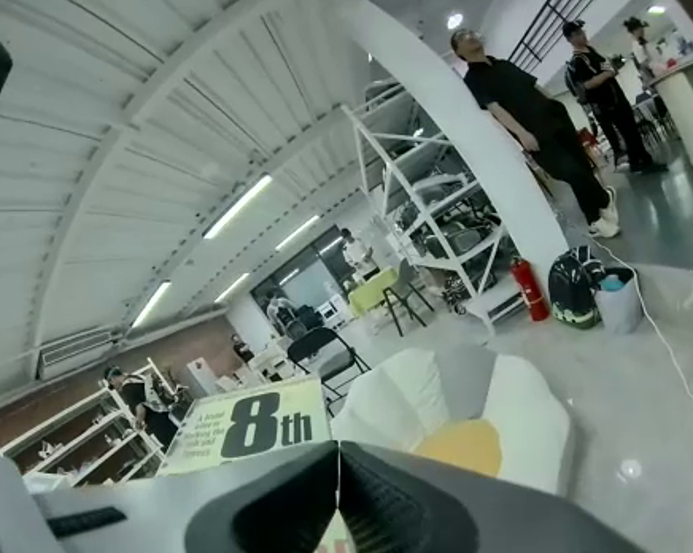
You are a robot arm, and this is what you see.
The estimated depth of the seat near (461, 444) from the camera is 0.7 m.
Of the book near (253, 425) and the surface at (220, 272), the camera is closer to the book near (253, 425).
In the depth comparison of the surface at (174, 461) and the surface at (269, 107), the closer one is the surface at (174, 461).
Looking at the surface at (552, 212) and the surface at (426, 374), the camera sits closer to the surface at (426, 374).
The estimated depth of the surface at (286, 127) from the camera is 3.1 m.
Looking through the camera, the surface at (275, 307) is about 5.1 m away.
